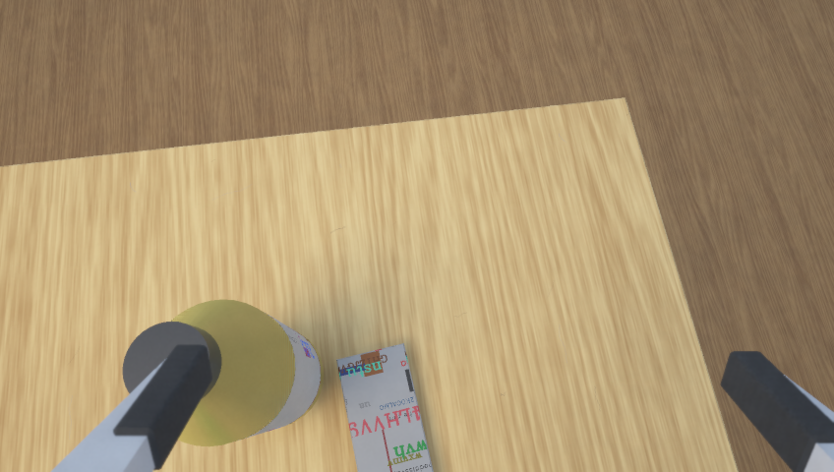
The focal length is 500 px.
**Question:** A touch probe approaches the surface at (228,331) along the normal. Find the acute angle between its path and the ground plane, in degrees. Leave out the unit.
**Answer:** 29

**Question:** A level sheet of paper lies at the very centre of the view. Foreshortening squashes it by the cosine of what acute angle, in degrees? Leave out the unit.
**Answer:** 17

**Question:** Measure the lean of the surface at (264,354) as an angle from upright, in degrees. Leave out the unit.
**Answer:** 29

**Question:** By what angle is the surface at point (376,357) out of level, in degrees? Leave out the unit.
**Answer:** 1

